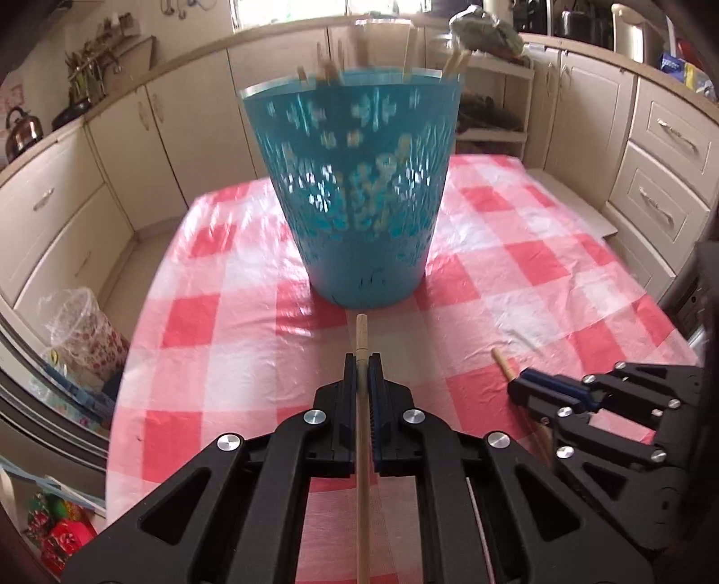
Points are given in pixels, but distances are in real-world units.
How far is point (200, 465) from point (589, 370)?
0.770 feet

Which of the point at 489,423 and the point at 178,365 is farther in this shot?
the point at 178,365

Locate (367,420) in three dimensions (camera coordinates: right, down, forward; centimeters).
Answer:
(0.5, 5.7, 11.3)

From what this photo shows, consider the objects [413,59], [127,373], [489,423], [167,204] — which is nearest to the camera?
[489,423]

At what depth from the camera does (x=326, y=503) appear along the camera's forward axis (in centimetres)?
11.8

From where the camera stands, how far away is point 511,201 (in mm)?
298

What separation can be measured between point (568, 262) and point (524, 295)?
0.273 feet

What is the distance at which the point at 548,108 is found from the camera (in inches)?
25.51

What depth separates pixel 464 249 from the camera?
0.246m

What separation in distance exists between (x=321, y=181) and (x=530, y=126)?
1.131 m

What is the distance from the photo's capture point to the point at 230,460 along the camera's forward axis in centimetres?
5.5

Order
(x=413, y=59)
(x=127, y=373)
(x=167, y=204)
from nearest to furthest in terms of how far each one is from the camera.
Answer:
(x=127, y=373) → (x=413, y=59) → (x=167, y=204)

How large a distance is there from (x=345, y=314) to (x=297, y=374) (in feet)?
0.192

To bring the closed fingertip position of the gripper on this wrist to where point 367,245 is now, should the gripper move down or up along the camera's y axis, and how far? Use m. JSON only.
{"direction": "up", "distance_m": 0.061}

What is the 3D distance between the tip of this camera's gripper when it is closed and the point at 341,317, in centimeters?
7.7

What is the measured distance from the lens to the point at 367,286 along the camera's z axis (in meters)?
0.187

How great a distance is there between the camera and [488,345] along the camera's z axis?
0.584ft

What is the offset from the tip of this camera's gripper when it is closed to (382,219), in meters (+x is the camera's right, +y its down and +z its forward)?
(0.014, -0.073, 0.012)

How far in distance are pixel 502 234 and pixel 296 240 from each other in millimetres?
209

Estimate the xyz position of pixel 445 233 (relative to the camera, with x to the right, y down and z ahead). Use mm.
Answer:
(88, -59, 264)

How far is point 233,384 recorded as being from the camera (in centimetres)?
17.0

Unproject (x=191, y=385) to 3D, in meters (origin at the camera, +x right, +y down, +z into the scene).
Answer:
(-0.122, 0.069, 0.168)

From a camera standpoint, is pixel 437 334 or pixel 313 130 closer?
pixel 313 130

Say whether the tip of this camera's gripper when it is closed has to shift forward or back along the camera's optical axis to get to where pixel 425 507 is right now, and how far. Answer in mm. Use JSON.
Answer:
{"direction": "back", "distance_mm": 86}

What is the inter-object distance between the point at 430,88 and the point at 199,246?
0.279 m

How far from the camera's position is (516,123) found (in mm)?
818

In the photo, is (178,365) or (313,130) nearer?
(313,130)
